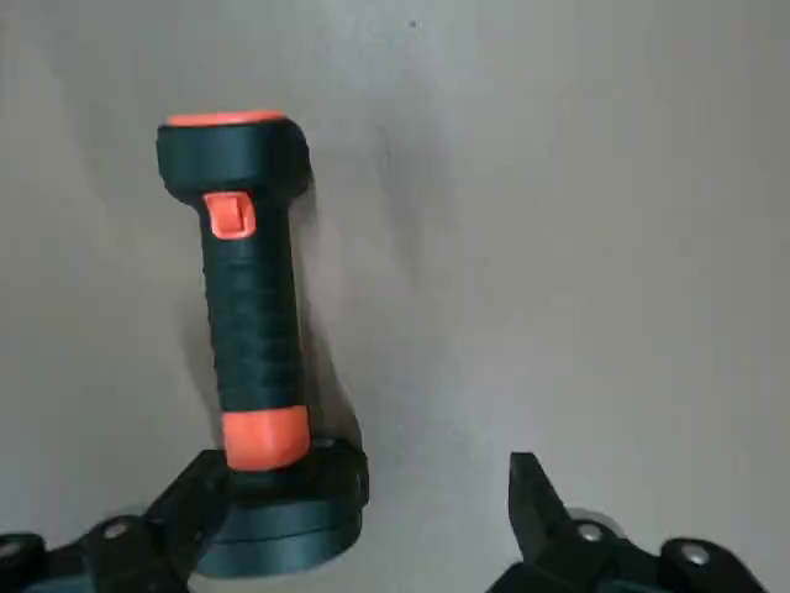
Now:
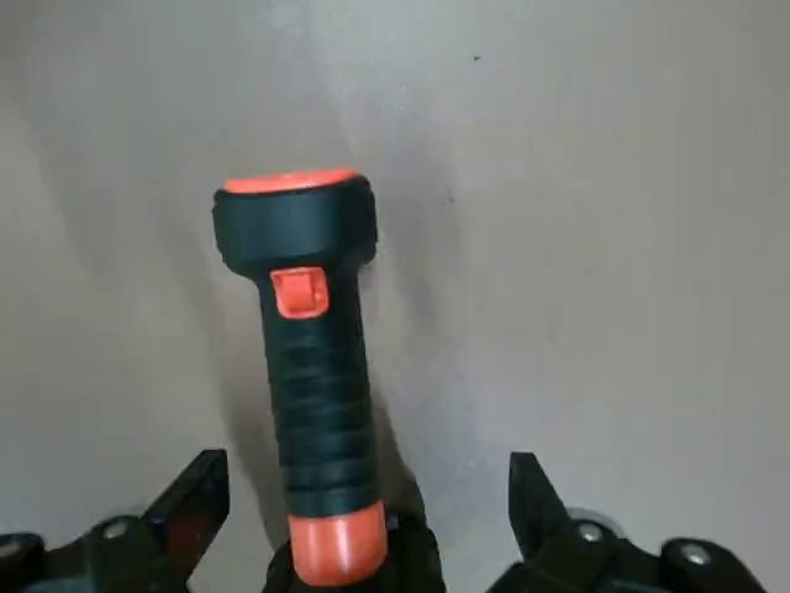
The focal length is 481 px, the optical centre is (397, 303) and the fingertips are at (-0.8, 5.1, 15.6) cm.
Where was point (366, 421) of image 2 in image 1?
[290, 333]
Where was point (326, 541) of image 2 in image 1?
[250, 433]
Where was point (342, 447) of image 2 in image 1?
[266, 352]
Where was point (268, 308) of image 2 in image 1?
[206, 229]
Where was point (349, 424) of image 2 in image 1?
[273, 333]
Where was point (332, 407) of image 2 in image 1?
[257, 316]
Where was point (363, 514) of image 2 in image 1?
[284, 412]
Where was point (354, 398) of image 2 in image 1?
[279, 311]
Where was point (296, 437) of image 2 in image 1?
[225, 341]
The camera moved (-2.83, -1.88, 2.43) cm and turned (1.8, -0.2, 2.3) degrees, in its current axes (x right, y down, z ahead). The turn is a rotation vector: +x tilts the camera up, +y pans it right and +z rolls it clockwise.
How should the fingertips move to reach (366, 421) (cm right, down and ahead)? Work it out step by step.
Same point in image 1: (290, 333)
Lens distortion: small
Corrected for the turn = (290, 333) rotated by (-1.8, 0.2, -2.3) degrees = (293, 352)
Disparity in x = 293 − 366 = -73 px
Pixels from centre = 293 − 397 = -104 px
Depth = (focal length × move right − pixels from centre × move ahead) / disparity = (481 × (-2.83) − (-104) × 2.43) / (-73) = (-1361.23 − (-252.72)) / (-73) = -1108.51 / (-73) = 15.2 cm
Right of the camera = (x − centre x) × depth / focal length = (366 − 397) × 15.2 / 481 = -1.0 cm
Down from the camera = (y − centre y) × depth / focal length = (421 − 303) × 15.2 / 481 = 3.7 cm
Offset = (right, down, depth) − fingertips = (-1.0, 3.7, 15.2) − (-0.8, 5.1, 15.6) = (-0.2, -1.4, -0.4) cm
Between the fingers? maybe
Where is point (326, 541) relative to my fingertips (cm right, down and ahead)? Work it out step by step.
Same point in image 1: (250, 433)
Lens distortion: small
Corrected for the turn = (250, 433) rotated by (-1.8, 0.2, -2.3) degrees = (256, 455)
Disparity in y = 455 − 541 = -86 px
Pixels from centre = 455 − 303 = 152 px
Depth = (focal length × move down − pixels from centre × move ahead) / disparity = (481 × (-1.88) − 152 × 2.43) / (-86) = (-904.28 − 369.36) / (-86) = -1273.64 / (-86) = 14.8 cm
Right of the camera = (x − centre x) × depth / focal length = (326 − 397) × 14.8 / 481 = -2.2 cm
Down from the camera = (y − centre y) × depth / focal length = (541 − 303) × 14.8 / 481 = 7.3 cm
Offset = (right, down, depth) − fingertips = (-2.2, 7.3, 14.8) − (-0.8, 5.1, 15.6) = (-1.4, 2.2, -0.8) cm
Between the fingers? no
